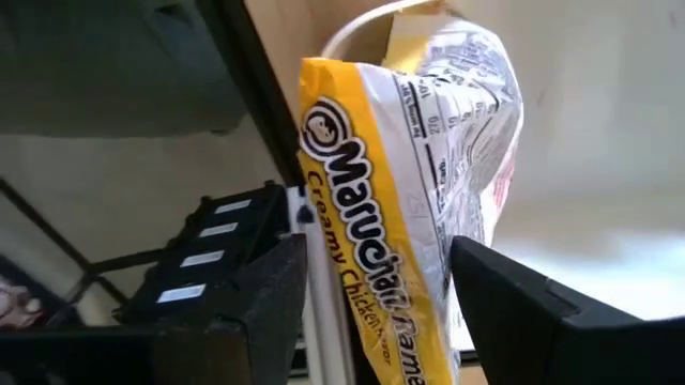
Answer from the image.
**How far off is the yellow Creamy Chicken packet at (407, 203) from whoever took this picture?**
Roughly 8.6cm.

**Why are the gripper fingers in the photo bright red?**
The gripper fingers are not bright red; they are black.

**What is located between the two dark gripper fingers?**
The lower part of a noodle packet is between the two dark gripper fingers.

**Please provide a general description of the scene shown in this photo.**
A yellow and white ramen packet is seen close to the camera, with the dark fingers of a gripper at the lower edge. Behind it are a pale surface on the right and a dim area on the left containing a black object with light rectangular patches.

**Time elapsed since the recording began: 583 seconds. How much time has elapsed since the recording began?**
583 seconds.

